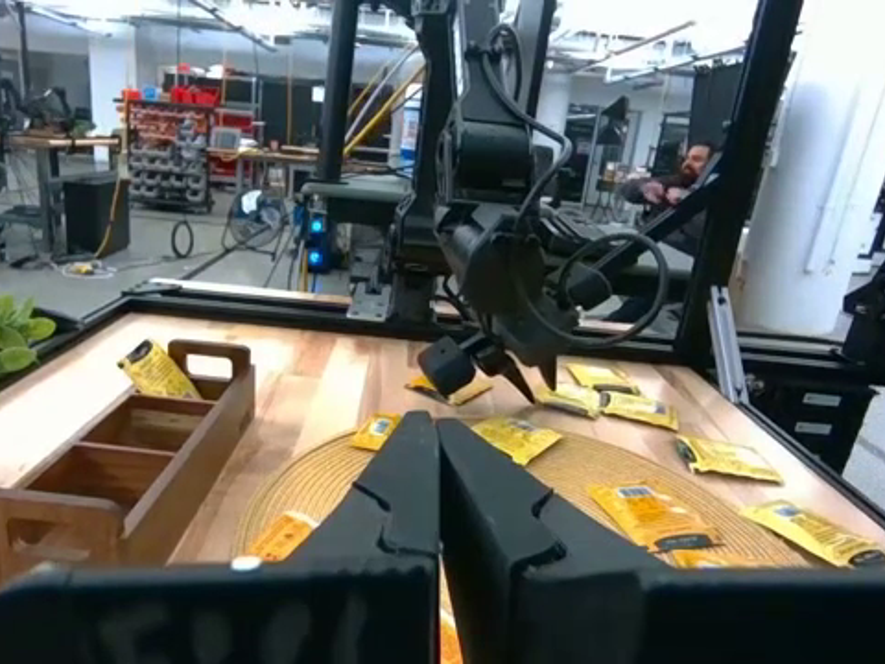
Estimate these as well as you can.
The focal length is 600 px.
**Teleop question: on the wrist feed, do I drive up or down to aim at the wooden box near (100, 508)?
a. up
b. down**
b. down

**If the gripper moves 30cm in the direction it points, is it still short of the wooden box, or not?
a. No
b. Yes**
a. No

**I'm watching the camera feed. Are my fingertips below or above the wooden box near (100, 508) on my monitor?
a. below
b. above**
b. above

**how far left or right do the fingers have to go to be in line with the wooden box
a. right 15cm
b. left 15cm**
b. left 15cm

